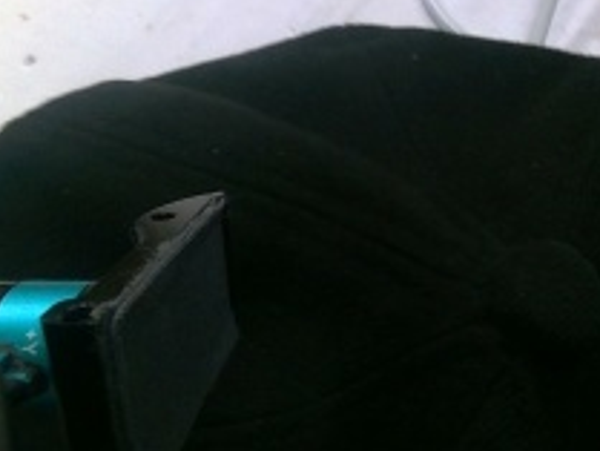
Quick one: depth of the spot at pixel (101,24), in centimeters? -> ~30.8 centimeters
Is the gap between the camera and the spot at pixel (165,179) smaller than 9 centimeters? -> No
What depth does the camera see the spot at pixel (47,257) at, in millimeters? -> ~132 millimeters
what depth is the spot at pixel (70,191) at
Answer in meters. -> ~0.135 meters
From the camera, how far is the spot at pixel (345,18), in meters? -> ~0.263 meters
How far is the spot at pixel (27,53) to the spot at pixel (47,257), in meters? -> ~0.214 meters
